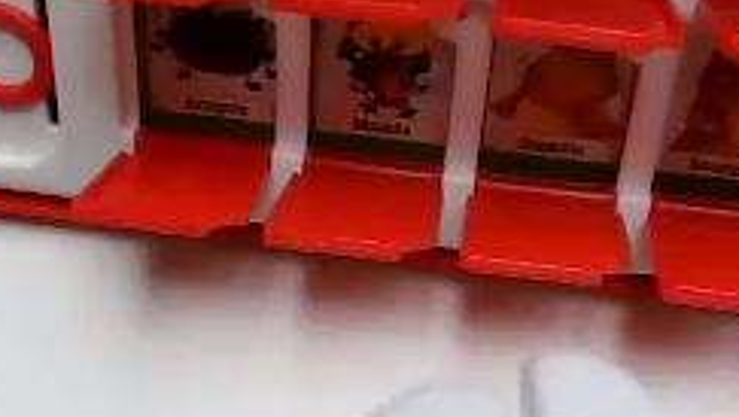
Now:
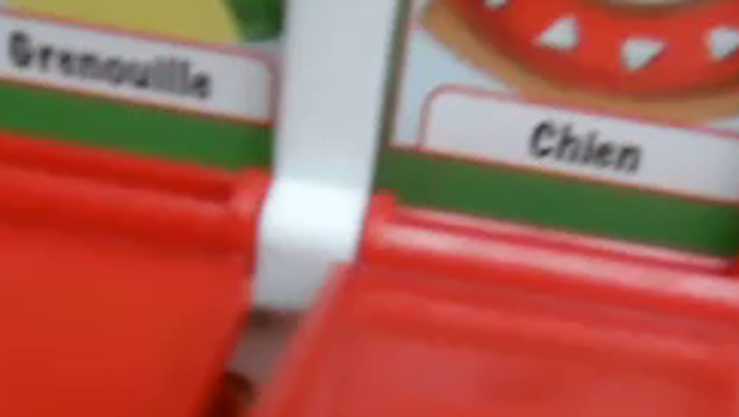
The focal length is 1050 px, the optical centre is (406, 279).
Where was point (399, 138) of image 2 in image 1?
out of view
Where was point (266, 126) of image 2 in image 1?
out of view
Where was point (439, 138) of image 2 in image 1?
out of view
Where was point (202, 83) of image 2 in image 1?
out of view
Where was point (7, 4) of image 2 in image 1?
out of view
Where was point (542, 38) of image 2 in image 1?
out of view
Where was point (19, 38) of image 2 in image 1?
out of view
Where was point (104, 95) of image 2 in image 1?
out of view
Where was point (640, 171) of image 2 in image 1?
out of view
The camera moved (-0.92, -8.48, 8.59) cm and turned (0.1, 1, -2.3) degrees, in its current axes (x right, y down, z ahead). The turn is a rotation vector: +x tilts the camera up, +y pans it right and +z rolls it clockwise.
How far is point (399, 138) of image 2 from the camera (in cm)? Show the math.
Match in image 1: out of view, so can't triangulate
Estimated depth ≈ 6.7 cm
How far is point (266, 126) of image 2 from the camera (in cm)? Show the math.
Match in image 1: out of view, so can't triangulate
Estimated depth ≈ 6.9 cm
